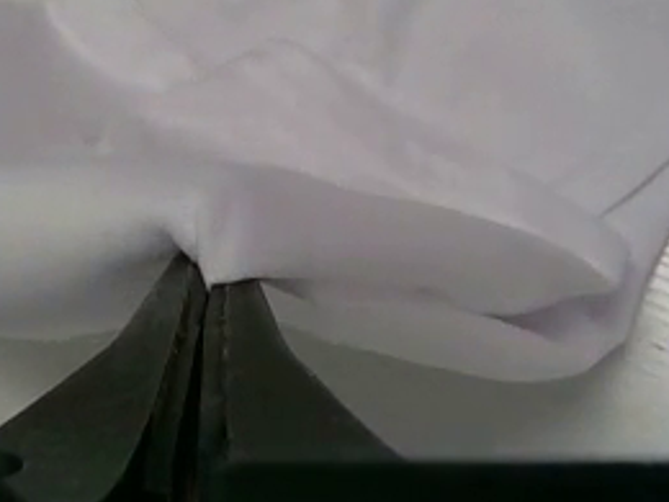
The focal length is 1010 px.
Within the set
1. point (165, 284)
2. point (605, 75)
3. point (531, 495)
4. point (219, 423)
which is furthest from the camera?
point (605, 75)

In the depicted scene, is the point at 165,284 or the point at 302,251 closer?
the point at 165,284

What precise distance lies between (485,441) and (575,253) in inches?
2.82

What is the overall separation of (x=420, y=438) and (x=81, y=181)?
178mm

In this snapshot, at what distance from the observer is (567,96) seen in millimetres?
318

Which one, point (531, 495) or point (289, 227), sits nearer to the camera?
point (531, 495)

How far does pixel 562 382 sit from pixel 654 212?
0.056m

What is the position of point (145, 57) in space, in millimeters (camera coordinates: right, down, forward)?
(-66, -67, 343)

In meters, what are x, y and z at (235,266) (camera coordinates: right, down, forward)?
(-0.014, 0.002, 0.137)

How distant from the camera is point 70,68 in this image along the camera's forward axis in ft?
1.076

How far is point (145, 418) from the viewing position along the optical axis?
0.284ft

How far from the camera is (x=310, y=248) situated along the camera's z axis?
0.160 meters

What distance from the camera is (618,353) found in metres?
0.298

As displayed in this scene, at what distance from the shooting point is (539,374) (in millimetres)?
277

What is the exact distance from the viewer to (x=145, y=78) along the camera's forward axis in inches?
13.23

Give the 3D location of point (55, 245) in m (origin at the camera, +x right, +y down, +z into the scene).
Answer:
(-0.046, -0.001, 0.165)

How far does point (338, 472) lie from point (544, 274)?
21.9 centimetres

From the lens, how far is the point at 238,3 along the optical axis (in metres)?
0.372

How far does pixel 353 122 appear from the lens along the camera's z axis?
321 mm

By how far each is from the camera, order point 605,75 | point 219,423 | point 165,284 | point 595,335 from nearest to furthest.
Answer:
point 219,423, point 165,284, point 595,335, point 605,75

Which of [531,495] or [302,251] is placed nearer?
[531,495]

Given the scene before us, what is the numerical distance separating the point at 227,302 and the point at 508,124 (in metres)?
0.218
